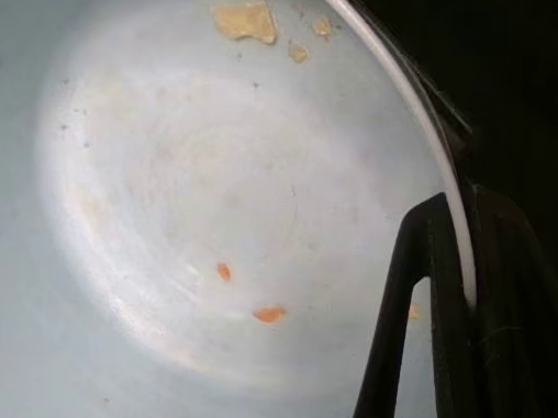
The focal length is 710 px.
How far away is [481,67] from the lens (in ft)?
1.35

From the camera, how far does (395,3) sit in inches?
16.65

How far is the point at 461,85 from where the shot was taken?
0.41m

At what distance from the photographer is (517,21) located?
1.383 ft

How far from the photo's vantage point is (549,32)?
0.42 m

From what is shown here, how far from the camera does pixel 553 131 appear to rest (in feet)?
1.32

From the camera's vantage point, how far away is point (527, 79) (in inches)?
16.16
